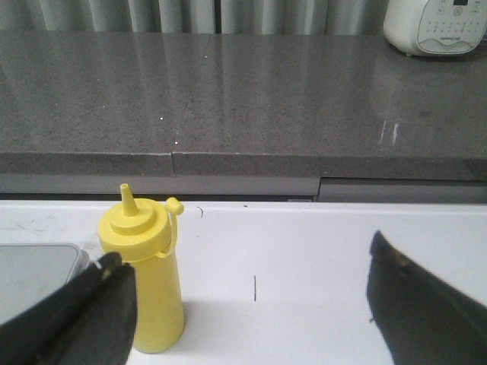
**Question:** I want to know the distance between the gripper fingertips and the bottle at pixel (148, 281).
**Answer:** It's 234 millimeters.

